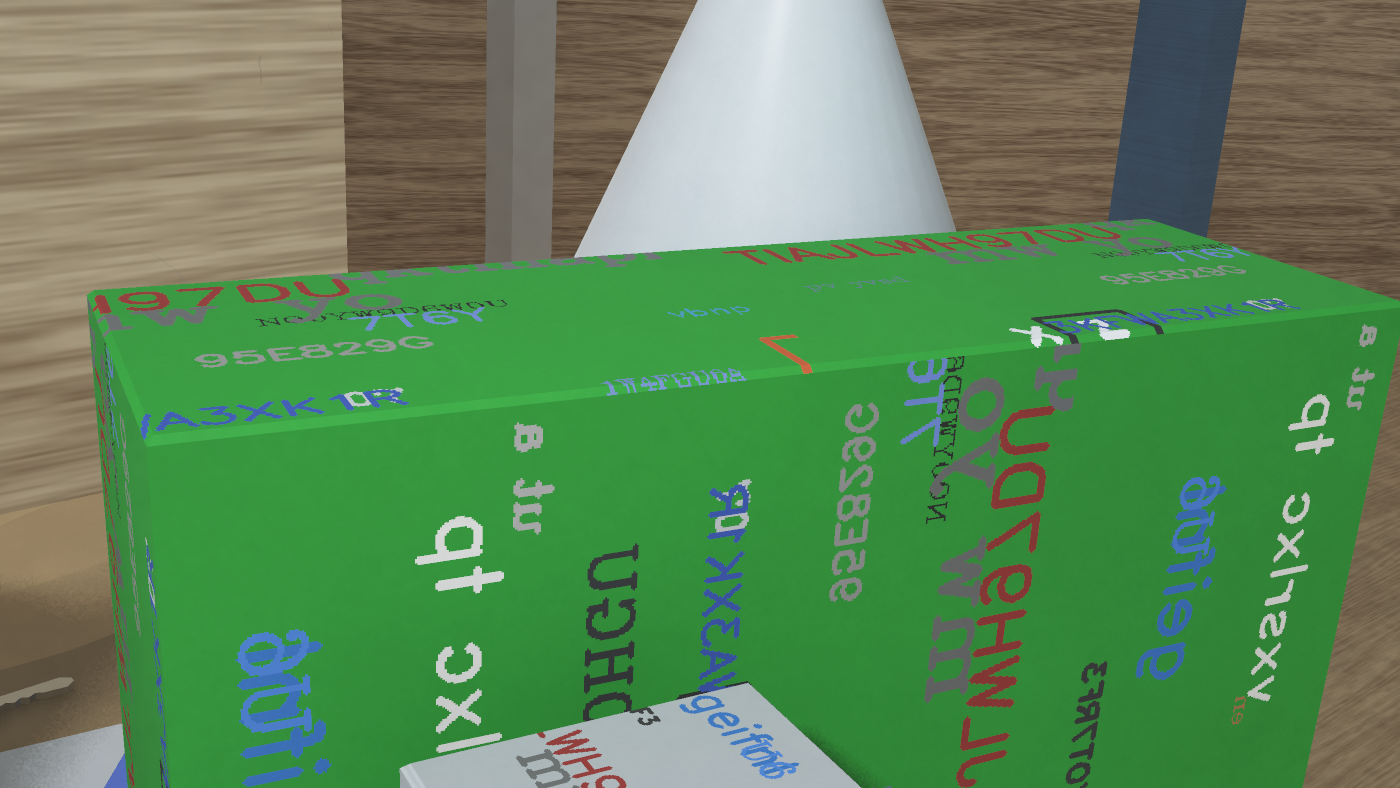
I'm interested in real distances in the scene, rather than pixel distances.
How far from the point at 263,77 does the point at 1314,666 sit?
650mm

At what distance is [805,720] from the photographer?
19.1 cm

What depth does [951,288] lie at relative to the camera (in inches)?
8.24

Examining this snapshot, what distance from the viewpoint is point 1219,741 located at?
0.229 metres

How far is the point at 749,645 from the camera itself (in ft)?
0.599

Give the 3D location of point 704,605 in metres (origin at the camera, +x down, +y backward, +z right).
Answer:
(0.025, -0.178, 0.001)

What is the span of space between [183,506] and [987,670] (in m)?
0.107

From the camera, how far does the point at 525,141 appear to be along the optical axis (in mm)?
2087

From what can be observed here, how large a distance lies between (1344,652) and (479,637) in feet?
6.455

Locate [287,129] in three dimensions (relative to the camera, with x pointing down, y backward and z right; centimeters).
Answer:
(-13.6, -78.2, -21.2)

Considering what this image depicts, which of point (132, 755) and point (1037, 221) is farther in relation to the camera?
point (1037, 221)

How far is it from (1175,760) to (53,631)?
412 millimetres

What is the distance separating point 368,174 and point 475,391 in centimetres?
290.6

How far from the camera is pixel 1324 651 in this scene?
0.766 ft

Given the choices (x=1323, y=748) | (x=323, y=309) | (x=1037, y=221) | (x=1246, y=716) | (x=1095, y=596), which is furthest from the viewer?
(x=1037, y=221)

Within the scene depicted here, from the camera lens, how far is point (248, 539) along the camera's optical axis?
0.150m

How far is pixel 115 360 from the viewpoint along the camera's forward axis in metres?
0.164

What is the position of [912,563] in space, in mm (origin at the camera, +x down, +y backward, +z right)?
(21, -190, 27)

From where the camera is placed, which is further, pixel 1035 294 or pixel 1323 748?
pixel 1323 748

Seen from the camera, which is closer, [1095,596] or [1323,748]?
[1095,596]

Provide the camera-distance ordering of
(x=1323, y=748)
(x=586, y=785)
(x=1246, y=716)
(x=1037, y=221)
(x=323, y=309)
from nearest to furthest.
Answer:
1. (x=586, y=785)
2. (x=323, y=309)
3. (x=1246, y=716)
4. (x=1323, y=748)
5. (x=1037, y=221)

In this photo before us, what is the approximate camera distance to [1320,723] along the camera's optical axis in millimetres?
1753
